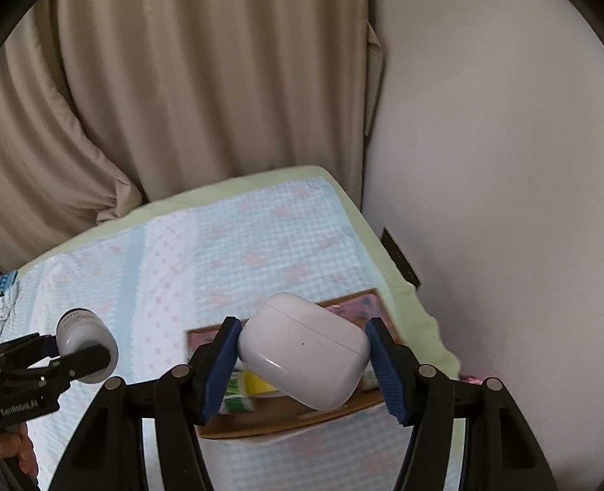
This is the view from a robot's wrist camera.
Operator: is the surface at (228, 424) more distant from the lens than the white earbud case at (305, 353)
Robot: yes
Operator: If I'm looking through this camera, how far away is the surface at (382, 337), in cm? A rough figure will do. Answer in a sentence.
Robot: In this image, the depth of the surface at (382, 337) is roughly 9 centimeters.
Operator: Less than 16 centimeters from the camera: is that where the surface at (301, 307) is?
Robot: yes
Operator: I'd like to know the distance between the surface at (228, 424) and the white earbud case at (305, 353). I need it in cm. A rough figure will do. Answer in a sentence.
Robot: distance from the surface at (228, 424) to the white earbud case at (305, 353) is roughly 35 centimeters
